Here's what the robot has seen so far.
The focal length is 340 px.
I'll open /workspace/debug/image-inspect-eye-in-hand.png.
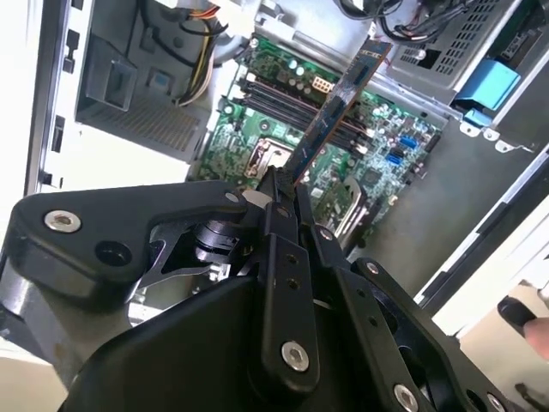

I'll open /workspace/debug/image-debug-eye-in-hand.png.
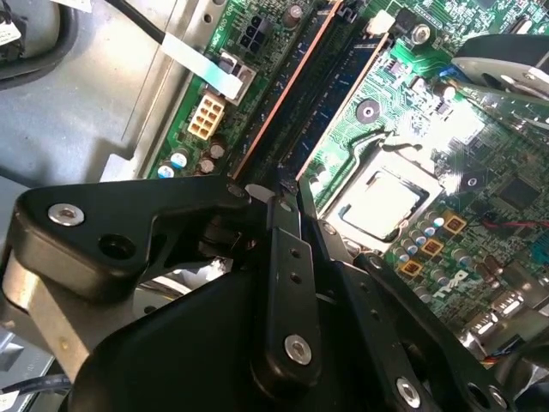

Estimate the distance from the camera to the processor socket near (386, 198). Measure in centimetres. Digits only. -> 18.6
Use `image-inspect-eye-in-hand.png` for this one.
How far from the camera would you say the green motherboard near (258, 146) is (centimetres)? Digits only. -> 39.0
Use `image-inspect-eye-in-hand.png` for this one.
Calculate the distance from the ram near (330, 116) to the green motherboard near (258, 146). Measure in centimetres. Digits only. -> 24.2
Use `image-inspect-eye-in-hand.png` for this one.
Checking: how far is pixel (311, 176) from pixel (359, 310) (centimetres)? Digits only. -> 34.0
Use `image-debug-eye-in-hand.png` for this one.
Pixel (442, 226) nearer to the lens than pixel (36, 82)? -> no
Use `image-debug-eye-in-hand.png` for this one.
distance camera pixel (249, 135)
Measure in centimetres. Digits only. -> 15.7
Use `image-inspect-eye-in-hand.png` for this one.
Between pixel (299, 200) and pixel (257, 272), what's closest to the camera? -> pixel (257, 272)
